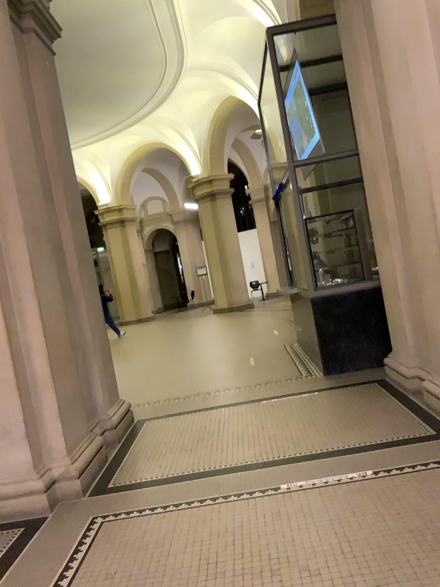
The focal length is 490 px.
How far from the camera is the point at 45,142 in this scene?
4477 mm

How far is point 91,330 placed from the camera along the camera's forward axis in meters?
4.74

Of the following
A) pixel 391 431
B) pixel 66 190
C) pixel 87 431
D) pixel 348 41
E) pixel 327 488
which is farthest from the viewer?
pixel 66 190

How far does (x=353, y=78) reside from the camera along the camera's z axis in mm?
4605

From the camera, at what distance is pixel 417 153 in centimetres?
351

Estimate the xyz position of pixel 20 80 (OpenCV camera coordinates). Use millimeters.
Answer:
(-1589, -1656, 3914)

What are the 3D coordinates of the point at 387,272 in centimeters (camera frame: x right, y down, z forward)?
(164, -14, 476)

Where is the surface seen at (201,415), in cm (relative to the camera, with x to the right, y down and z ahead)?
(-17, 129, 494)

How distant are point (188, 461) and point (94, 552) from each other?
120cm

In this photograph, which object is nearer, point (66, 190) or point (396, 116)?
point (396, 116)

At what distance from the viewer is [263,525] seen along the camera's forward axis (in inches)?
106

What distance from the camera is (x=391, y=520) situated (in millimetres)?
2510

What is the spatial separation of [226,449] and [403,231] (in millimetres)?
2450

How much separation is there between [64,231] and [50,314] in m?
1.08

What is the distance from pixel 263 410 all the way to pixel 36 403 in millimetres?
2164

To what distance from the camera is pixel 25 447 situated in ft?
11.5

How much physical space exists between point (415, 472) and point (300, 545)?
99cm

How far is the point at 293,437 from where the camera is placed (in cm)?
390

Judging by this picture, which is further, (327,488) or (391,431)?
(391,431)

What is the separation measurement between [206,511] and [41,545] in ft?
3.27

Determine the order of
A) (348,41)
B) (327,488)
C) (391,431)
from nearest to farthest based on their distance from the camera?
(327,488), (391,431), (348,41)

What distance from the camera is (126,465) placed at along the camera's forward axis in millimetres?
3945

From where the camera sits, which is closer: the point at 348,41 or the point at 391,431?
the point at 391,431
